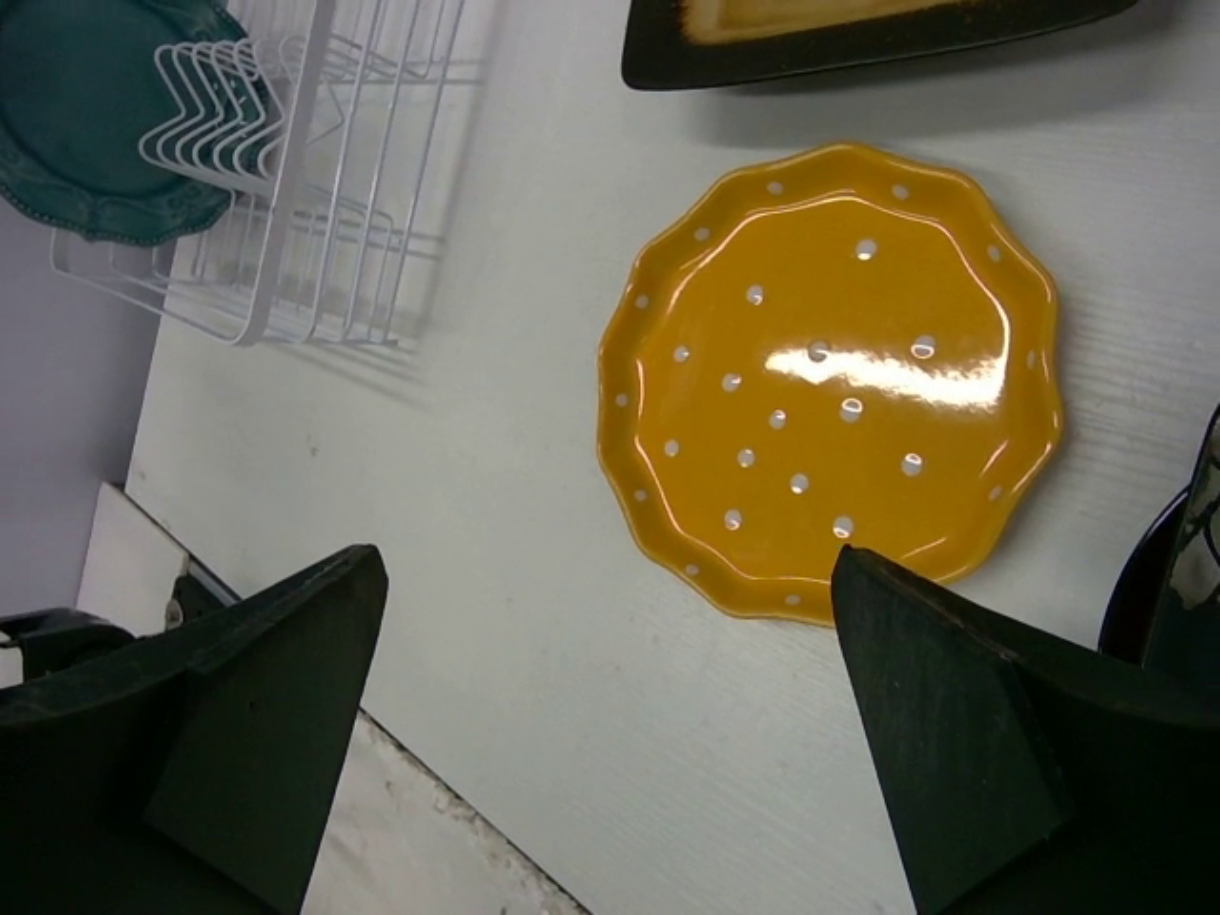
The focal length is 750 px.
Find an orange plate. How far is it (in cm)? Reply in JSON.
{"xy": [828, 347], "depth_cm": 31.0}
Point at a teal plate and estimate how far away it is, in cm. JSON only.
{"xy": [82, 90], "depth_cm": 50.9}
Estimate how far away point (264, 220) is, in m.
0.597
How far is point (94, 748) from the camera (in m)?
0.067
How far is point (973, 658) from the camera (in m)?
0.090
